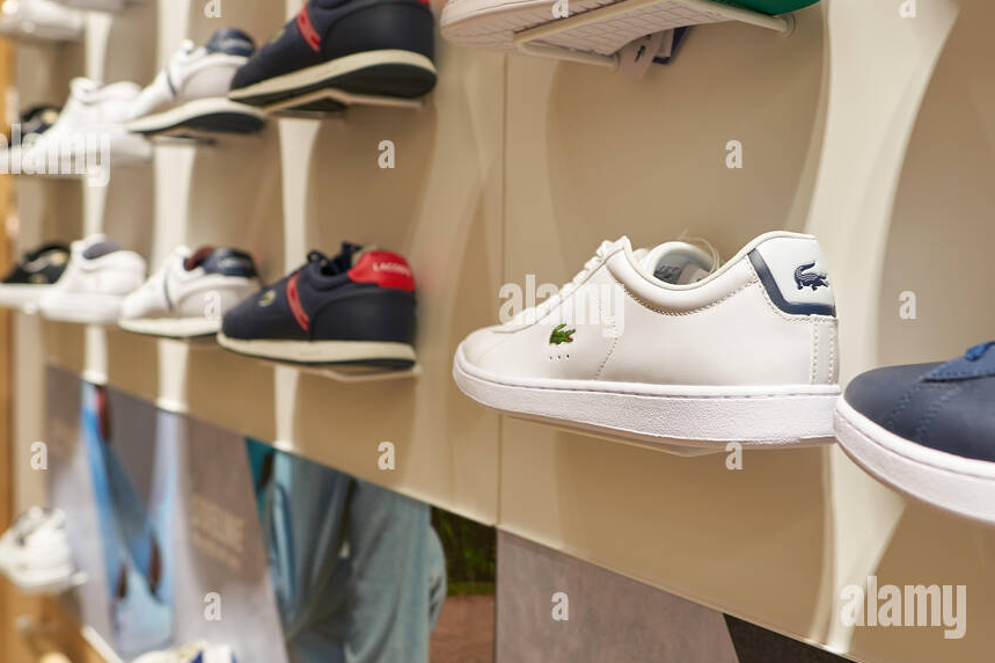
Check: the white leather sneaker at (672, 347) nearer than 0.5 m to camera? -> No
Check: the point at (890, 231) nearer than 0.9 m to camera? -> Yes
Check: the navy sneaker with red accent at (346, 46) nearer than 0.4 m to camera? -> No
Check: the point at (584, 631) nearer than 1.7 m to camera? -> Yes
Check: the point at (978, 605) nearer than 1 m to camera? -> Yes
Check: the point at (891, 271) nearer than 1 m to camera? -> Yes
